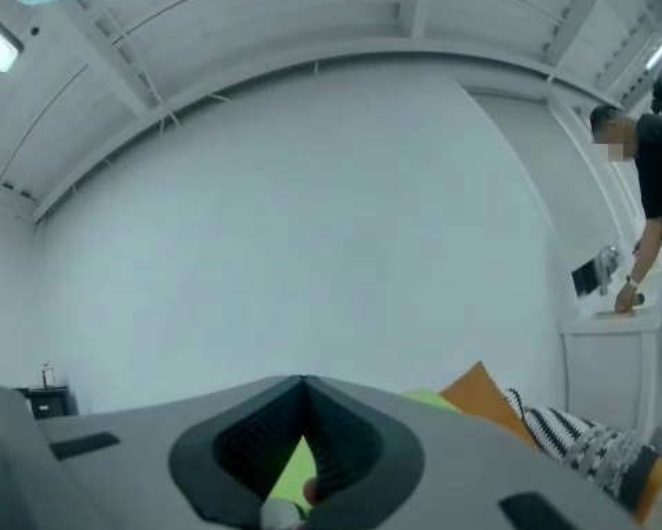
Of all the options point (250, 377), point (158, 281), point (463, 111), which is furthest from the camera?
point (463, 111)

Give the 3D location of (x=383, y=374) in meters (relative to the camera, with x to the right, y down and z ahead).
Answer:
(0.202, 0.403, 0.721)

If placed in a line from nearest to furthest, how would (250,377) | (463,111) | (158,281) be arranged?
(250,377) → (158,281) → (463,111)

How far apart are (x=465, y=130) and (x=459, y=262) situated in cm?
82.6

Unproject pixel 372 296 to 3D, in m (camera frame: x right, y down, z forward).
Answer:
(0.160, 0.121, 0.798)

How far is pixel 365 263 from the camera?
0.83 metres

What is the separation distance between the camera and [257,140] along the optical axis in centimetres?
102.0

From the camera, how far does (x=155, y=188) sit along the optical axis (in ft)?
3.20

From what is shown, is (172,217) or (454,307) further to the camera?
(172,217)

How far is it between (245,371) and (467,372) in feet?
2.85

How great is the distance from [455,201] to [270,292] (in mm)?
920

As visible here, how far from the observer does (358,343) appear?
0.75m

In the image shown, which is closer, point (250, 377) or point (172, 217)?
point (250, 377)

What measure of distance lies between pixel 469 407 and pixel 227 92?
2.14 metres

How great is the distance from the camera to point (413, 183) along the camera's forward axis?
3.032ft

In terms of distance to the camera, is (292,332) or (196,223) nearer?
(292,332)

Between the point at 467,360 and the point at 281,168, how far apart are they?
117.9cm

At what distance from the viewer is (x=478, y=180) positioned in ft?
3.06

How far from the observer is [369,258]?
838mm

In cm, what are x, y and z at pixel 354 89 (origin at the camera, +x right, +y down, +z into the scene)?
(17.0, -109.9, 111.6)

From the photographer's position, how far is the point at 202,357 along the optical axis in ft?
2.42

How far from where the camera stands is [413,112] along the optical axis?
1.05m

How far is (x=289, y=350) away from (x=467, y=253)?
0.84m
